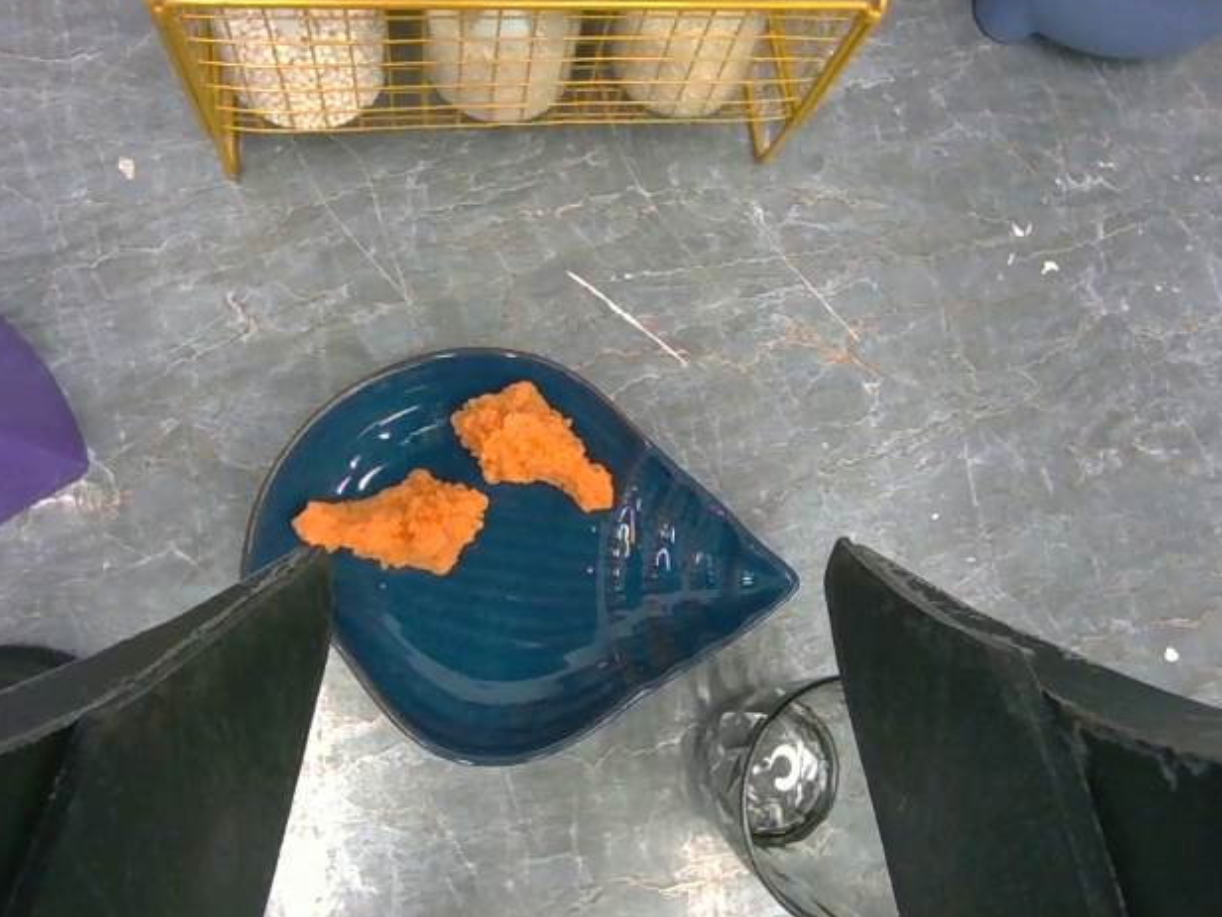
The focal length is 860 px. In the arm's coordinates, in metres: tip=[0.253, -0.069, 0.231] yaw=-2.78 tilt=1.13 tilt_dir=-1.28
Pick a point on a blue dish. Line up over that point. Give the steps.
Blue dish: at (500, 652)
Going straight down, the gripper lands at: (504, 632)
Error right in the image ~ -0.002 m
Error up in the image ~ -0.007 m
Image right, in the arm's axes = (cos(yaw), sin(yaw)) = (cos(-2.78), sin(-2.78)) = (-0.935, -0.354)
Image up, in the arm's axes = (-sin(yaw), cos(yaw)) = (0.354, -0.935)
Move = error right * image right + error up * image up = -0.002 * (-0.935, -0.354) + (-0.007) * (0.354, -0.935) = (-0.001, 0.007) m
Goal = tip + move = (0.253, -0.069) + (-0.001, 0.007) = (0.252, -0.062) m
Distance to move = sqrt((-0.001)**2 + 0.007**2) = 0.007 m
Lined up already (within 0.02 m)? 0.007 < 0.02, so yes
